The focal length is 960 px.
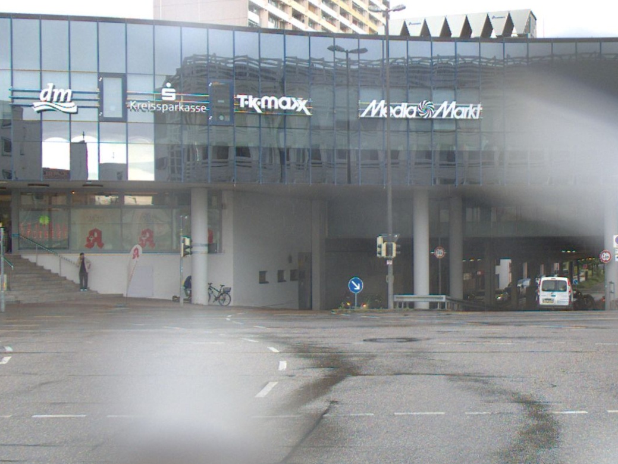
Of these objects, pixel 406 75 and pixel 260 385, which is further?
pixel 406 75

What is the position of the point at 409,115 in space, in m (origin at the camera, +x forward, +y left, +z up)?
(46.40, -4.86, 5.36)

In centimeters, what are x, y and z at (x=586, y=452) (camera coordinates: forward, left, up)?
(731, -216, -164)

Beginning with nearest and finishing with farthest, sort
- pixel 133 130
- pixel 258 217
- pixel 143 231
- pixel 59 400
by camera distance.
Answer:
pixel 59 400 < pixel 133 130 < pixel 143 231 < pixel 258 217

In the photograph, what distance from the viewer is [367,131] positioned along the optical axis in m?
46.5

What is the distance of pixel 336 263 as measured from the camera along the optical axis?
6432 cm

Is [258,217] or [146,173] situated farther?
[258,217]

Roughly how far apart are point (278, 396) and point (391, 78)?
36981 millimetres

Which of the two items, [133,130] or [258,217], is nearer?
[133,130]

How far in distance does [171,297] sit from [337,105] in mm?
12572

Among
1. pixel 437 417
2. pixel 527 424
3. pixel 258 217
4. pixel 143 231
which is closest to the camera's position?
pixel 527 424

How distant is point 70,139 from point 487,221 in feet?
83.0

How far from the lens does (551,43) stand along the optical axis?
4678cm

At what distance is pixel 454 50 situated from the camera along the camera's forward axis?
4680 cm

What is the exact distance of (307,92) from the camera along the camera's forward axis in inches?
1838

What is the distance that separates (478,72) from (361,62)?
229 inches

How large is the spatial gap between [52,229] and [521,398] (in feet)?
136

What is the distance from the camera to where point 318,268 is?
60.0 m

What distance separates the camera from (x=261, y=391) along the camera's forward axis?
11.5 meters

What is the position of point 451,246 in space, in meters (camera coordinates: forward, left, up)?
(57.03, -8.51, -0.84)

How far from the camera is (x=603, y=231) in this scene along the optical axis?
5453 cm

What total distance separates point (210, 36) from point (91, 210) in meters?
10.6

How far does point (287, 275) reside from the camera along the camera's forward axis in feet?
186
